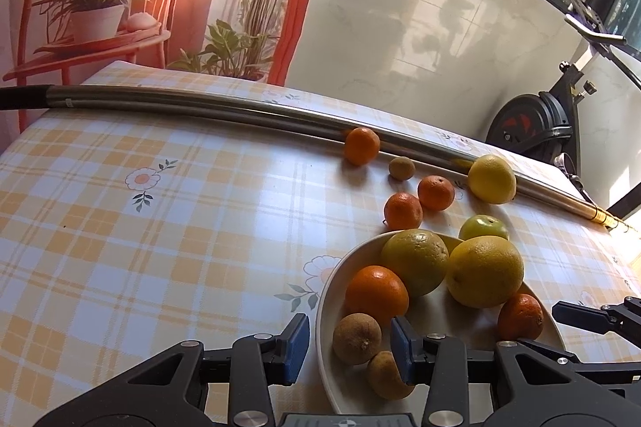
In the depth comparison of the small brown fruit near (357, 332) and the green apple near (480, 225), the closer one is the small brown fruit.
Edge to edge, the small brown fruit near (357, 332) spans 3 cm.
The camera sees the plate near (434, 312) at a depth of 23 cm.
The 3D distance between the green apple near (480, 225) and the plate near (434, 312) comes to 9 cm.
